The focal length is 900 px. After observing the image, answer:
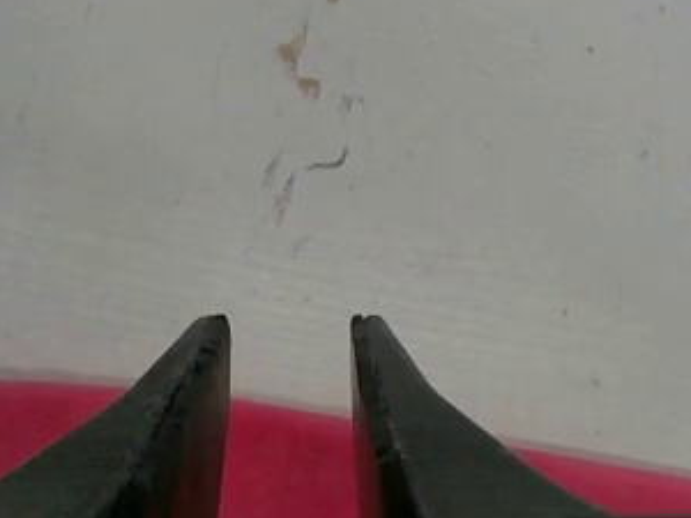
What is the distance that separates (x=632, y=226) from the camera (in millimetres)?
342

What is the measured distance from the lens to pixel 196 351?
126 mm

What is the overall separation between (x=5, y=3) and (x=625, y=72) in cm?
23.1

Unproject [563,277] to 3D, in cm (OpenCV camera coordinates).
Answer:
(8.0, 0.6, 33.1)

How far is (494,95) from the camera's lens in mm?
332

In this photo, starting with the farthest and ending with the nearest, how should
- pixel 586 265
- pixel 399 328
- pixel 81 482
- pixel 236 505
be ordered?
pixel 586 265 → pixel 399 328 → pixel 236 505 → pixel 81 482

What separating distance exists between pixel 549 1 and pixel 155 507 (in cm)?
30.2

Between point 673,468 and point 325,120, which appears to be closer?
point 325,120

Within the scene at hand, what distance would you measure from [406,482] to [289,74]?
24.4cm

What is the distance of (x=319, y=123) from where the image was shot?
0.31 m

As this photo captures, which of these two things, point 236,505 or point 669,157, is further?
point 669,157

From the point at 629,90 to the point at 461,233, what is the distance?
0.309ft

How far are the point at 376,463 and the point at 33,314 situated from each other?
0.21 metres

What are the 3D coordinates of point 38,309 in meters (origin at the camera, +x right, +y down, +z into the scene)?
(-0.095, 0.015, 0.280)

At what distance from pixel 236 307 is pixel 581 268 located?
129 mm

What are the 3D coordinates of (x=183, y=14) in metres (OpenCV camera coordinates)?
(-0.056, -0.084, 0.303)

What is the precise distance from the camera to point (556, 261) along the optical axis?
0.33 meters

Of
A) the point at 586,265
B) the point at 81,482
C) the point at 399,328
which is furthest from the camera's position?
the point at 586,265

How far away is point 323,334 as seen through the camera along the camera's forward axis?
11.99 inches

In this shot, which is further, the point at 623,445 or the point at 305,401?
the point at 623,445

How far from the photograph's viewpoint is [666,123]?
351 millimetres

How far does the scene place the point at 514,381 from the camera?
32.1cm

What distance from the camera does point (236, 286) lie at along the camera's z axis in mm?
298
